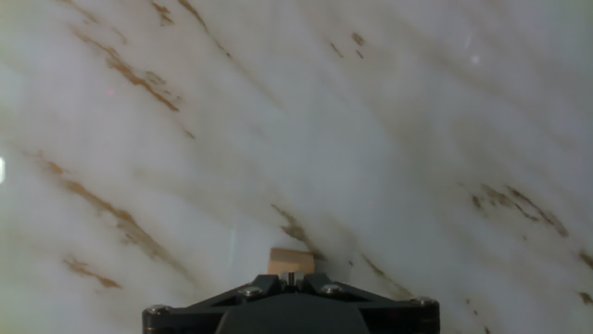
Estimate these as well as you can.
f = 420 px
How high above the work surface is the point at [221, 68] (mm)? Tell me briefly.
Its height is 0 mm.
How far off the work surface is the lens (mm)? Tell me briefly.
It's 299 mm up.
